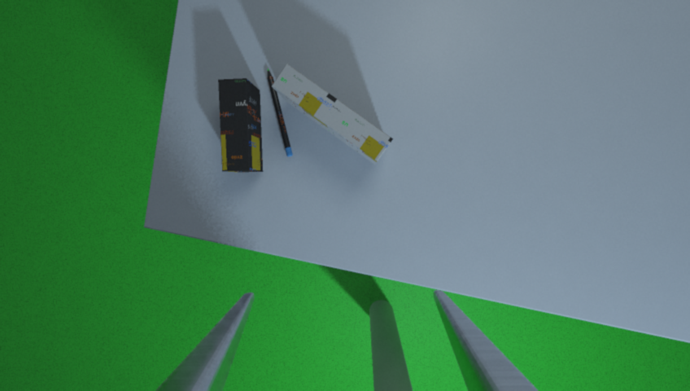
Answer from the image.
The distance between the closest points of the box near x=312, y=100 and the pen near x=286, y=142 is 0.7 cm.
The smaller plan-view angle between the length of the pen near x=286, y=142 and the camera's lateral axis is 76 degrees.
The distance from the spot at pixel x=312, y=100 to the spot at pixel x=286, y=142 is 7.0 cm.
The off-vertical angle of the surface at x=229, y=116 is 90 degrees.
